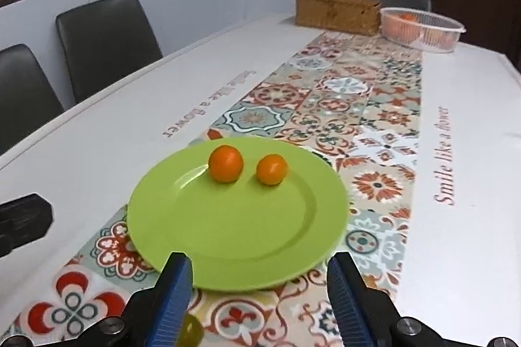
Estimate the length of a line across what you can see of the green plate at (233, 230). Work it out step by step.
True size ≈ 21.6 cm
Edges: (126, 214), (349, 214)
Size in pixels = 349 - 126 = 223 px
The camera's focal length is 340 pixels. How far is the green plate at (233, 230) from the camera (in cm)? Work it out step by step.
Depth = focal length * true size / size in pixels = 340 * 21.6 / 223 = 32.9 cm
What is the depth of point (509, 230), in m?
0.306
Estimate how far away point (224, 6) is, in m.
1.772
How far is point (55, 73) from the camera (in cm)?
96.6
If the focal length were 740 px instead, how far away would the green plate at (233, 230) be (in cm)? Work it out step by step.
Depth = focal length * true size / size in pixels = 740 * 21.6 / 223 = 71.7 cm
